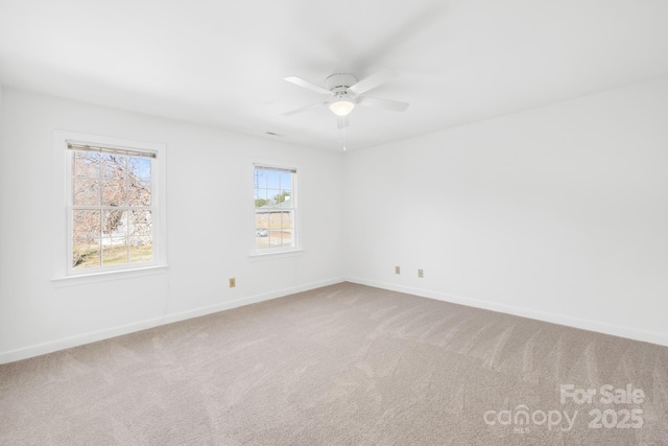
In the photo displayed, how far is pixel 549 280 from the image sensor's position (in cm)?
332

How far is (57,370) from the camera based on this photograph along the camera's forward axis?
2422 mm

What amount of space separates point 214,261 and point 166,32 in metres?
2.65

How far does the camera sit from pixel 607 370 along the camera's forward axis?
2.30 metres

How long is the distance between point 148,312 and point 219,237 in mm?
1158

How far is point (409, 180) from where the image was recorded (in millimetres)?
4566

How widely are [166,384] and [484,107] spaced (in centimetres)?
400

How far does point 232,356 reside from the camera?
262 cm

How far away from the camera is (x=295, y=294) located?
4672mm

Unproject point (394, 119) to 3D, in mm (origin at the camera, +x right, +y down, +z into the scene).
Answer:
(741, -1276, 3631)

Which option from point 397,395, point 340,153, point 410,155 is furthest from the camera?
point 340,153

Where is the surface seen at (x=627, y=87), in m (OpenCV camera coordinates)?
(2.84, -1.31, 2.84)

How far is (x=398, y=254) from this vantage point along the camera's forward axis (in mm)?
4742

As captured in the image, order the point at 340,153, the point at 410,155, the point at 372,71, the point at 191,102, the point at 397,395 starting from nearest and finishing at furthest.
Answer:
the point at 397,395, the point at 372,71, the point at 191,102, the point at 410,155, the point at 340,153

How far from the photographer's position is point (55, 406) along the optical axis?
1.96 meters

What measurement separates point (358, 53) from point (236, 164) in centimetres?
248

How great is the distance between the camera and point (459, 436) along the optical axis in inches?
64.7

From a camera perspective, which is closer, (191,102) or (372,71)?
(372,71)

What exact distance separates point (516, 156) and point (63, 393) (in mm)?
4811

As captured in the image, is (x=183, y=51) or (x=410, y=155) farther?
(x=410, y=155)

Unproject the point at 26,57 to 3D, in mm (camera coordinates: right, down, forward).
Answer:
(-2246, -1205, 2148)

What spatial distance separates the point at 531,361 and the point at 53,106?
4.89m

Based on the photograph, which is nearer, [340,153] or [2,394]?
[2,394]
